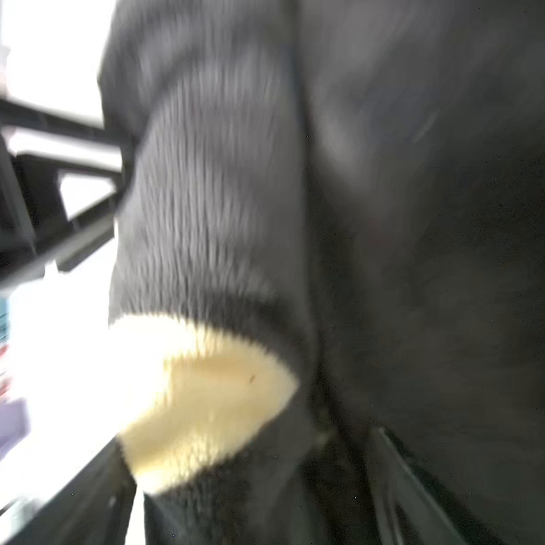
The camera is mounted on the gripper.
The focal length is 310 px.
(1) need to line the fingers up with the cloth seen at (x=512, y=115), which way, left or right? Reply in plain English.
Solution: In the photo, the cloth seen at (x=512, y=115) is found to the right of the gripper.
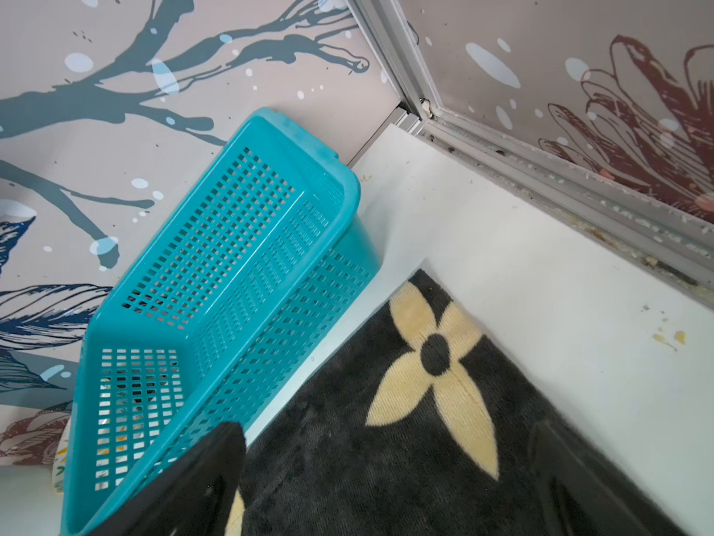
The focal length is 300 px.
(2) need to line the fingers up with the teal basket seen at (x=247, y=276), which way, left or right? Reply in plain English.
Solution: In the photo, the teal basket is found to the left of the gripper.
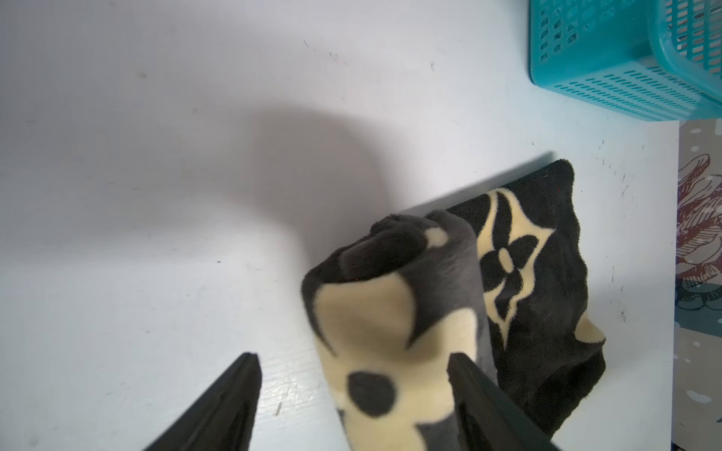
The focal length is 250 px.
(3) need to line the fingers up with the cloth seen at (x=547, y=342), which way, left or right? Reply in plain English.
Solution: In the photo, the cloth seen at (x=547, y=342) is found to the right of the gripper.
